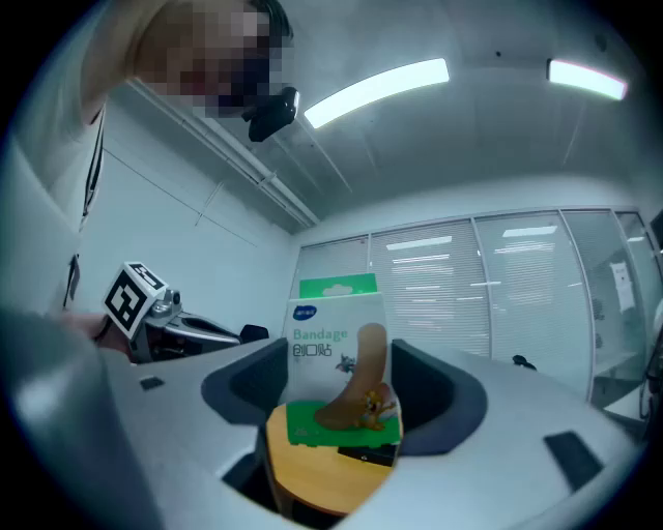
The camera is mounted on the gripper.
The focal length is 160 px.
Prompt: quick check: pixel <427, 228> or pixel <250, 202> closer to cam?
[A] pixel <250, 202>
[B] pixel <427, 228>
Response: [B]

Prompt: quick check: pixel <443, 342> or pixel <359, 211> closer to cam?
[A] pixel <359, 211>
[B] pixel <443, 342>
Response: [B]

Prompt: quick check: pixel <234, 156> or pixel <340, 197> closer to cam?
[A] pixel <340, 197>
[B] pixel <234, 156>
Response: [B]

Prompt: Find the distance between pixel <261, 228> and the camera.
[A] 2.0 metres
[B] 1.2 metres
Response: [A]

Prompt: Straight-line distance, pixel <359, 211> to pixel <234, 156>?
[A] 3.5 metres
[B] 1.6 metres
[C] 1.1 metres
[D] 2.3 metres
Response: [B]

